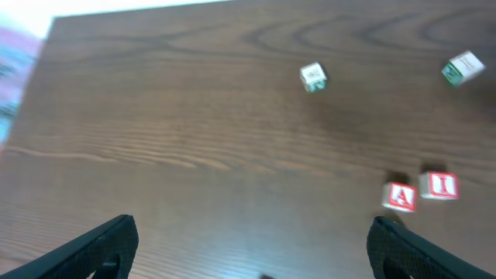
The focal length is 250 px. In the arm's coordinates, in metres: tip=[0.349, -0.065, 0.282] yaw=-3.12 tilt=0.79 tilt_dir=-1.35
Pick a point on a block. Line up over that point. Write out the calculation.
Block: at (438, 182)
Spot straight below the gripper: (286, 223)
Offset right in the picture ≈ 0.194 m
Offset up in the picture ≈ 0.052 m
Picture right, in the arm's axes = (cos(yaw), sin(yaw)) = (cos(-3.12), sin(-3.12)) = (-1.000, -0.022)
Picture up, in the arm's axes = (-sin(yaw), cos(yaw)) = (0.022, -1.000)
Move = offset right * picture right + offset up * picture up = 0.194 * (-1.000, -0.022) + 0.052 * (0.022, -1.000) = (-0.193, -0.056) m
Target = tip + move = (0.349, -0.065) + (-0.193, -0.056) = (0.156, -0.121) m
Length of the move = sqrt((-0.193)^2 + (-0.056)^2) = 0.201 m
Already lined up (within 0.02 m)? 0.201 >= 0.02, so no
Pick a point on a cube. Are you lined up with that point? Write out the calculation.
Cube: at (463, 67)
Spot straight below the gripper: (286, 223)
Offset right in the picture ≈ 0.257 m
Offset up in the picture ≈ 0.211 m
Picture right, in the arm's axes = (cos(yaw), sin(yaw)) = (cos(-3.12), sin(-3.12)) = (-1.000, -0.022)
Picture up, in the arm's axes = (-sin(yaw), cos(yaw)) = (0.022, -1.000)
Move = offset right * picture right + offset up * picture up = 0.257 * (-1.000, -0.022) + 0.211 * (0.022, -1.000) = (-0.252, -0.217) m
Target = tip + move = (0.349, -0.065) + (-0.252, -0.217) = (0.097, -0.282) m
Length of the move = sqrt((-0.252)^2 + (-0.217)^2) = 0.333 m
Lined up (within 0.02 m)? 0.333 >= 0.02, so no
